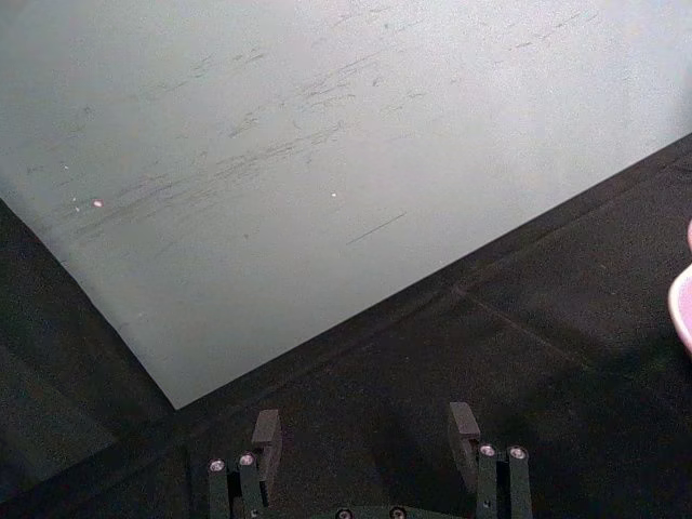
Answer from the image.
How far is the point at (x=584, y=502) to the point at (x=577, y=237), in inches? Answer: A straight line from the point at (x=584, y=502) to the point at (x=577, y=237) would be 10.5 in long.
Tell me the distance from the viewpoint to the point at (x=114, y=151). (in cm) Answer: The estimated depth of the point at (x=114, y=151) from the camera is 56.8 cm.
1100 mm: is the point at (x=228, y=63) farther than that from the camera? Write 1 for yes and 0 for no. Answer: 0
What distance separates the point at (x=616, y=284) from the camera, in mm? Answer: The point at (x=616, y=284) appears at a camera distance of 339 mm.
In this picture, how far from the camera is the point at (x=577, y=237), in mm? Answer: The camera is separated from the point at (x=577, y=237) by 411 mm.
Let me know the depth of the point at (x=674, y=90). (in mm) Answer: From the lens, the point at (x=674, y=90) is about 894 mm away.
